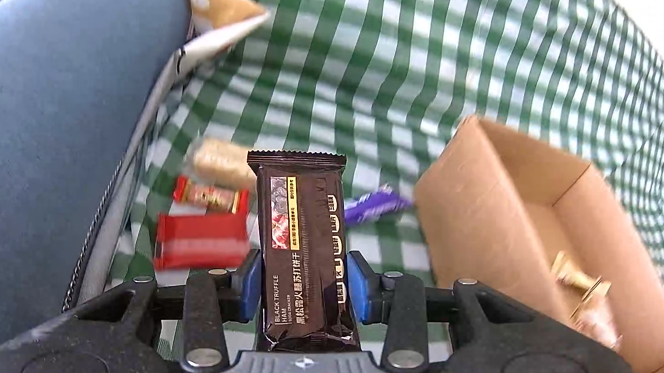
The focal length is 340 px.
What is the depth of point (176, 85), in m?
0.415
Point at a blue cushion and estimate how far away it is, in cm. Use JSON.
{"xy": [49, 126], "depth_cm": 15.4}
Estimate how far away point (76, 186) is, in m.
0.184
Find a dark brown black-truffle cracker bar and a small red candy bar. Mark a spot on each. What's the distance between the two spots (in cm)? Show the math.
Dark brown black-truffle cracker bar: at (302, 237), depth ≈ 12.9 cm
Small red candy bar: at (210, 195), depth ≈ 30.8 cm
Difference across the image ≈ 8.7 cm
Depth difference = 30.8 - 12.9 = 17.9 cm
Distance = sqrt(difference across the image^2 + depth difference^2) = sqrt(8.7^2 + 17.9^2) = 19.9 cm
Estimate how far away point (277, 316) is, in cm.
11.6
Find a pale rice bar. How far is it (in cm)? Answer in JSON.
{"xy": [219, 163], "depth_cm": 32.1}
